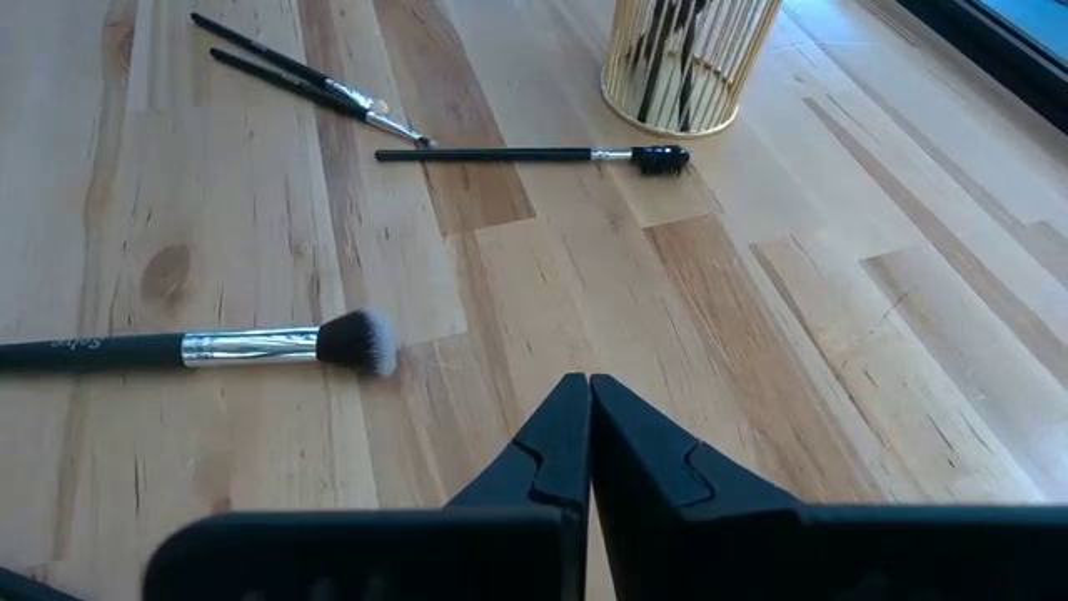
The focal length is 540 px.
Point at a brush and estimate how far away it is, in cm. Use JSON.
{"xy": [354, 343], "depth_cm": 19.0}
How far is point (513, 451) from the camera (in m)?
0.071
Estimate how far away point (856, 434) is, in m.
0.197
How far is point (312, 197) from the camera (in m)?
0.239
